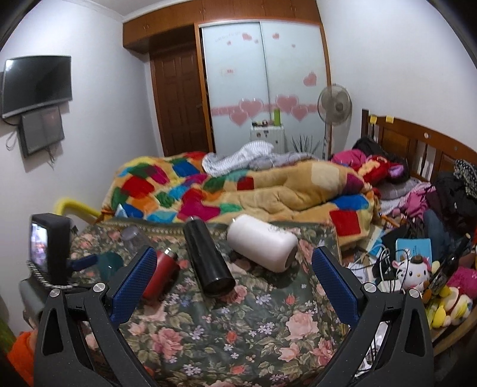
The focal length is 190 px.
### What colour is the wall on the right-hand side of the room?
The wall on the right is white.

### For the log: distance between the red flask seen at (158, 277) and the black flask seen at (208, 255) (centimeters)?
They're about 10.9 cm apart.

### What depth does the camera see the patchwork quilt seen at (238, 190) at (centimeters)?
Looks like 83.9 cm.

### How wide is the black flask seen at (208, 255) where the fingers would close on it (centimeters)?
Around 6.1 cm, I'd say.

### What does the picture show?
It shows a gripper's view of a cluttered bedroom, with a few bottle-like objects on a floral-patterned surface in front of a bed with a colourful patchwork cover.

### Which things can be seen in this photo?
In view are several bottle-like or rounded objects on a floral surface, a bed with a colourful patchwork cover, a fan, a wall-mounted screen, a tall wooden cabinet or door, soft toys and a pair of black gripper fingers.

